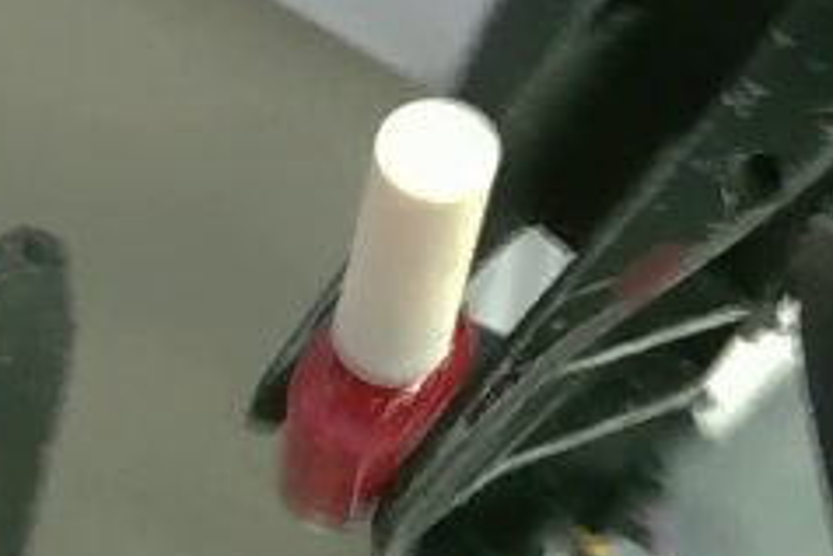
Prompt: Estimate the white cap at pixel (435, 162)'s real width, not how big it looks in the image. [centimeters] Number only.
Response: 1.4

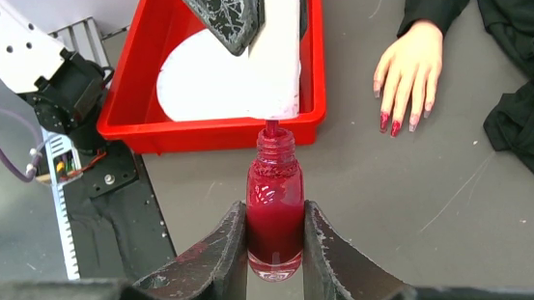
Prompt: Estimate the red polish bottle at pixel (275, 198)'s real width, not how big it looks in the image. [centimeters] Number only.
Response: 1.8

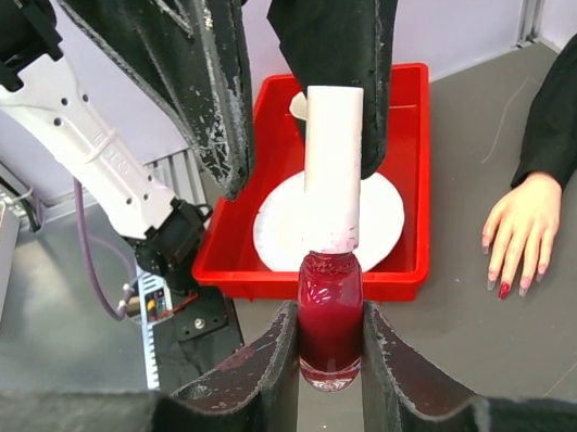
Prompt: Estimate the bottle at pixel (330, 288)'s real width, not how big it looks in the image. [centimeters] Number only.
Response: 1.6

